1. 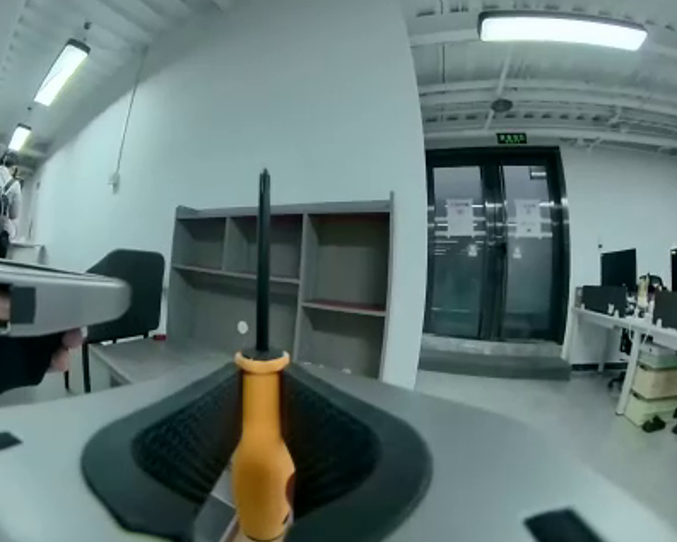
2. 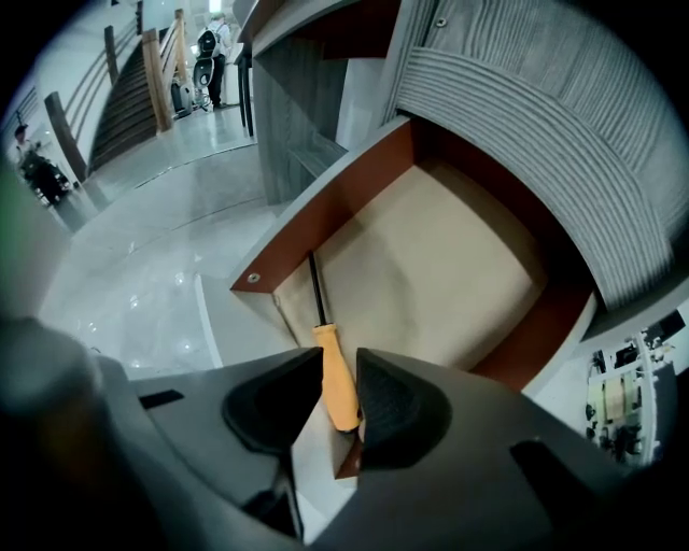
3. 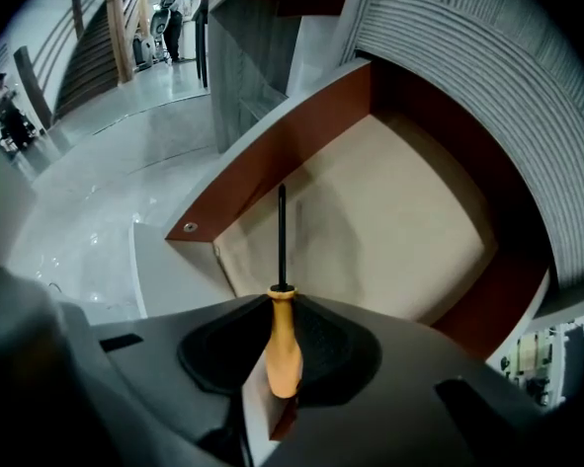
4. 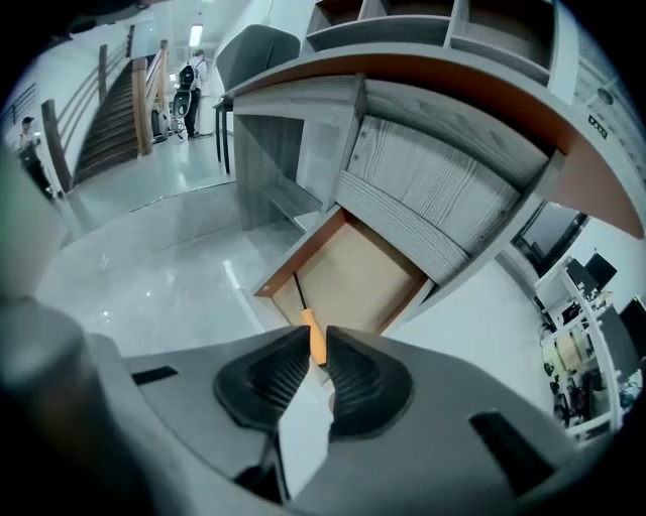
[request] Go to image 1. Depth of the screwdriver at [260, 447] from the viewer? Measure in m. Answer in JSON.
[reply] {"value_m": 0.1}
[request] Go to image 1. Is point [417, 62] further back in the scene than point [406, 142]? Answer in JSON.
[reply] {"value": true}
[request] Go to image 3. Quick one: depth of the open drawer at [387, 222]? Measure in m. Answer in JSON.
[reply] {"value_m": 0.1}
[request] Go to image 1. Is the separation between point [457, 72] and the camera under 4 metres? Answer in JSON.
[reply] {"value": true}
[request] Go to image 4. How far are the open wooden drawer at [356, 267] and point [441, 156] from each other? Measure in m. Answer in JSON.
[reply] {"value_m": 0.2}
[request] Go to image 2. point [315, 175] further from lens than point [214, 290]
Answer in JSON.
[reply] {"value": true}
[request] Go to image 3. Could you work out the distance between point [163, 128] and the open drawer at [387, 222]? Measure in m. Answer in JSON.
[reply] {"value_m": 0.9}
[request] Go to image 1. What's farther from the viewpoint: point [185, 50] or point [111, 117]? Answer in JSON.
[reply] {"value": "point [111, 117]"}
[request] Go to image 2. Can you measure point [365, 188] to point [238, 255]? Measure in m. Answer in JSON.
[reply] {"value_m": 0.6}
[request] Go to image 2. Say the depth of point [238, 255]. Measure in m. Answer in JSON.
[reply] {"value_m": 0.6}
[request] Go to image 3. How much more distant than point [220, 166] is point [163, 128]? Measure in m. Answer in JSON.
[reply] {"value_m": 0.4}
